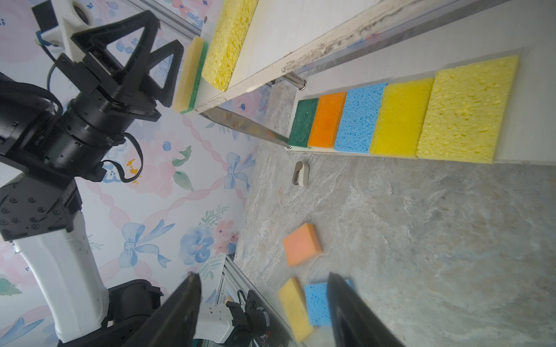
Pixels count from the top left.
Query: When the pale yellow sponge at (472, 88) is dragged toward the photo's centre, which side of it leads, left or right?
(A) right
(B) left
Result: B
Query: Should a rope on the pale yellow sponge at (472, 88) be pulled leftwards to centre it in the frame?
(A) no
(B) yes
Result: B
Query: If the blue sponge at (363, 99) were picked up and set down right beside the pale yellow sponge at (472, 88), would it have moved mostly away from the camera or toward the camera?
(A) away from the camera
(B) toward the camera
Result: B
Query: If the camera focused exactly on the pale yellow sponge at (472, 88), would the blue sponge at (363, 99) be blurred because it lies in front of the focus or behind the focus?
(A) behind the focus
(B) in front of the focus
Result: A
